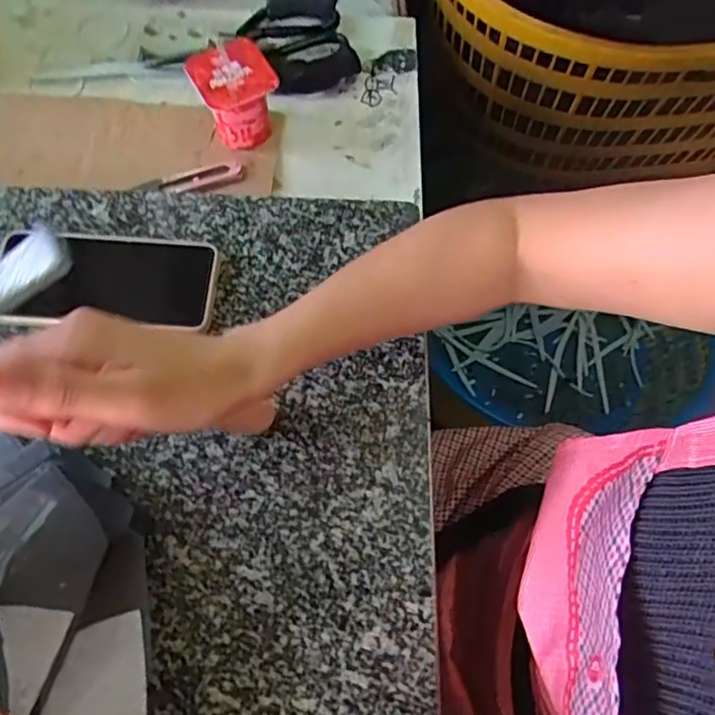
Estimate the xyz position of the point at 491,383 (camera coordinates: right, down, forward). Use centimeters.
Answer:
(24.3, 4.8, 108.5)

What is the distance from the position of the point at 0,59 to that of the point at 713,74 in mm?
720

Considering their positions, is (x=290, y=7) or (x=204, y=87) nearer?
(x=204, y=87)

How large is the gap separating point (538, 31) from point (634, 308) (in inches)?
16.09

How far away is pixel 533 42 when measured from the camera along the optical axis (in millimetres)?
622

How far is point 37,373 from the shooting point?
0.251 m

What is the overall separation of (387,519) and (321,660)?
94mm

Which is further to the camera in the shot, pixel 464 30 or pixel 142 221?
pixel 464 30

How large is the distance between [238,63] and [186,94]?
0.087 m

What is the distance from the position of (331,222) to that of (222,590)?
29.1 centimetres

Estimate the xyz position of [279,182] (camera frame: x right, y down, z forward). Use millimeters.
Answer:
(-70, -158, 538)

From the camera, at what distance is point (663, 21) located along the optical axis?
0.617 metres

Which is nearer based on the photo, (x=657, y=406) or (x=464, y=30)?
(x=464, y=30)

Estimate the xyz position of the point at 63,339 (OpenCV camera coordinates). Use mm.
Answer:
(-132, -8, 269)

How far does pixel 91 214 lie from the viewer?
48.8cm

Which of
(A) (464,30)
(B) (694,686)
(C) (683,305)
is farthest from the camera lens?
(A) (464,30)

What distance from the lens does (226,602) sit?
377 mm

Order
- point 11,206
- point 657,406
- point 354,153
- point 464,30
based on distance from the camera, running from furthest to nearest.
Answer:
point 657,406
point 464,30
point 354,153
point 11,206

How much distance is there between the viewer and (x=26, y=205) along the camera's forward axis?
0.487 meters

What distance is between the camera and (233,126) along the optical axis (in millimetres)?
518

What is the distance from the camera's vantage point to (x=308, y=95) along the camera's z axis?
0.566 m

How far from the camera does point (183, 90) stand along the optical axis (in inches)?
22.10

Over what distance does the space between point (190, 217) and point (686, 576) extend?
420mm
